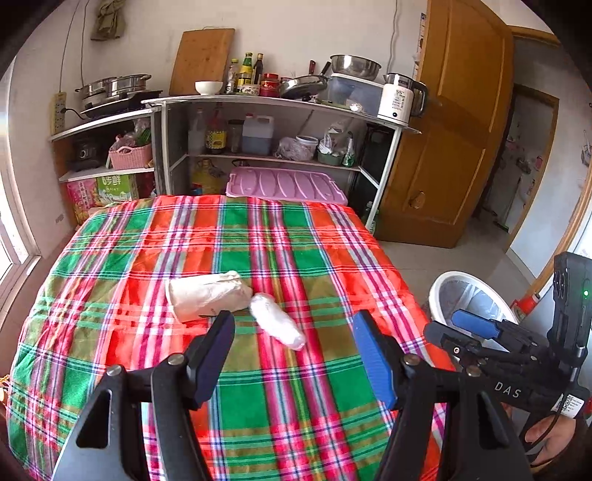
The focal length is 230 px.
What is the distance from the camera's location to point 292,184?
1023 mm

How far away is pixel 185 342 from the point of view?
20.3 centimetres

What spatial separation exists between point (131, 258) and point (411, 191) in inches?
52.42

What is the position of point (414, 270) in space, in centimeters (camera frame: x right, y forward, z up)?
(71.0, 119.8, -9.3)

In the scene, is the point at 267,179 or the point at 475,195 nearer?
the point at 267,179

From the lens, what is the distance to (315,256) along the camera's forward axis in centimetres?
34.3

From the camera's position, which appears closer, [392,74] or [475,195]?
[392,74]

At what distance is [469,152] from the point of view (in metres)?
0.98

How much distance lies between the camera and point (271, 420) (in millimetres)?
160

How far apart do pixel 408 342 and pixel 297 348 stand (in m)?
0.14

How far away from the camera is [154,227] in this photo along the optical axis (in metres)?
0.34

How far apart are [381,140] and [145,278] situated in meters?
1.32

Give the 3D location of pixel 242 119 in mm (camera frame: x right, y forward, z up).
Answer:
(-265, 1039, 716)

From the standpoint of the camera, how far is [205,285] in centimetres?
22.2

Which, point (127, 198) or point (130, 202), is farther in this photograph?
point (127, 198)

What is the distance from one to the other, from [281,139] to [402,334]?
1.13m

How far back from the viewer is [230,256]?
31.8cm
